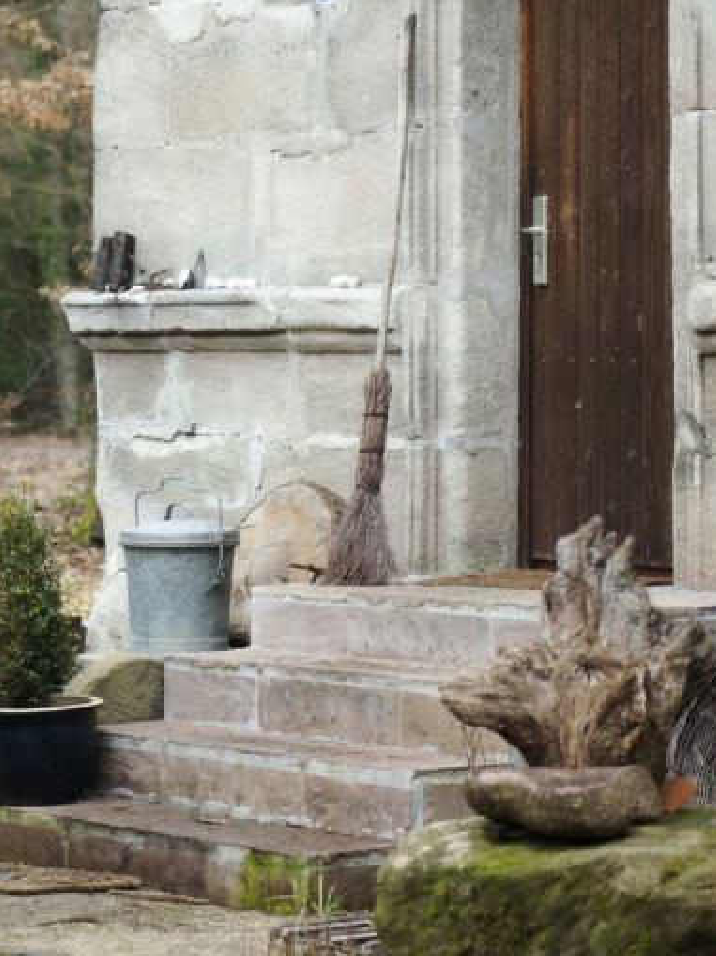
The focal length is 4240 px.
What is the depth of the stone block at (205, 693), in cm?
1248.7
